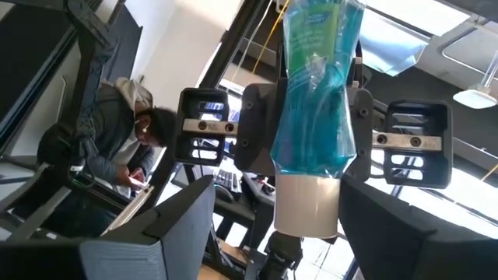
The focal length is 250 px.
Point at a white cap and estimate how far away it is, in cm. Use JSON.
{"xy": [306, 199], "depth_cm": 9.4}
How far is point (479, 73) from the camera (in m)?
2.769
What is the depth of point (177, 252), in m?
0.067
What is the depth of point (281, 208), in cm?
9.9
